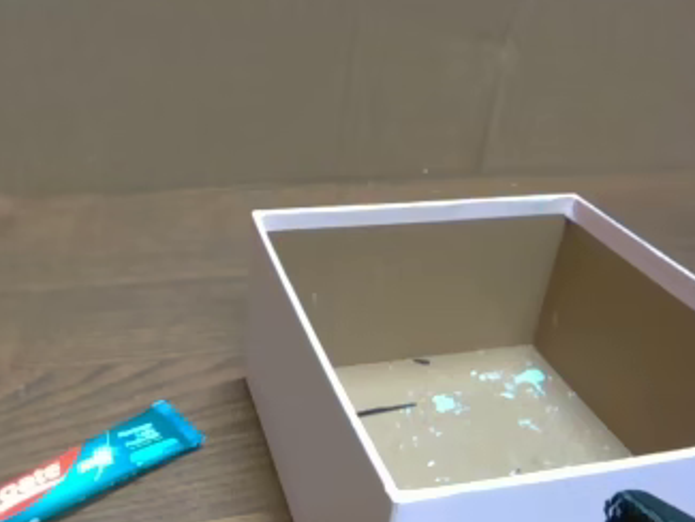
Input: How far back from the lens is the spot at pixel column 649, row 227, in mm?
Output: 622 millimetres from the camera.
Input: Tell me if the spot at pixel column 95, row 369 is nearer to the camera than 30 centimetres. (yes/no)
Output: No
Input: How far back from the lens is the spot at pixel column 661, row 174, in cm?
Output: I'd say 74.3 centimetres.
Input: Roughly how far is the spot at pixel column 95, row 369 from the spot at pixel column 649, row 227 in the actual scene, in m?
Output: roughly 0.473 metres
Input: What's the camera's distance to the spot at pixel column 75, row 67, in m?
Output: It's roughly 0.531 metres from the lens.
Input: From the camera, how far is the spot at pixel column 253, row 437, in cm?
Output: Somewhere near 34.6 centimetres.
